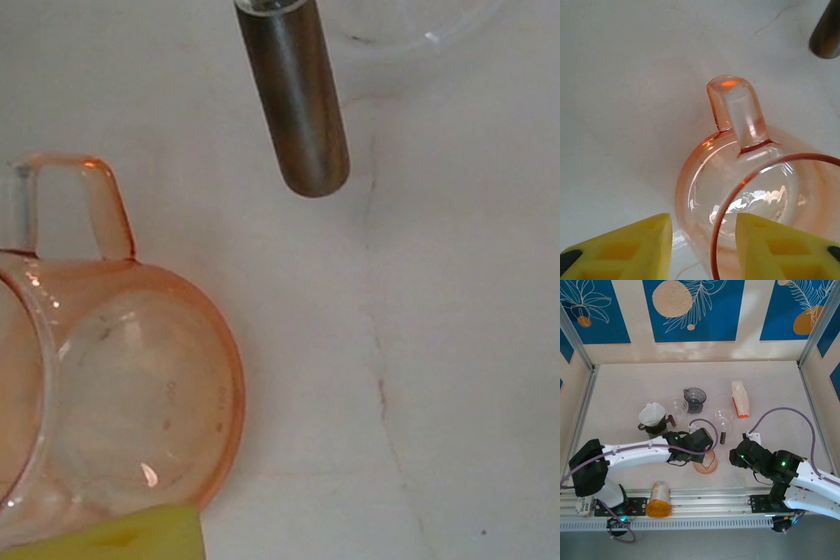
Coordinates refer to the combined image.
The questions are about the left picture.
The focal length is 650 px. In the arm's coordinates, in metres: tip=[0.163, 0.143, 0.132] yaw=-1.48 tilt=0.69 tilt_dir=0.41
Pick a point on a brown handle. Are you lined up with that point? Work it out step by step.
Brown handle: at (294, 81)
Spot straight below the gripper: (473, 477)
Offset right in the image ≈ -0.037 m
Offset up in the image ≈ 0.106 m
Image right, in the arm's axes = (cos(yaw), sin(yaw)) = (cos(-1.48), sin(-1.48)) = (0.091, -0.996)
Image up, in the arm's axes = (-sin(yaw), cos(yaw)) = (0.996, 0.091)
Move = offset right * image right + offset up * image up = -0.037 * (0.091, -0.996) + 0.106 * (0.996, 0.091) = (0.102, 0.046) m
Goal = tip + move = (0.163, 0.143) + (0.102, 0.046) = (0.265, 0.189) m
Distance to move = sqrt(0.102^2 + 0.046^2) = 0.112 m
Lined up (within 0.02 m)? 0.112 >= 0.02, so no
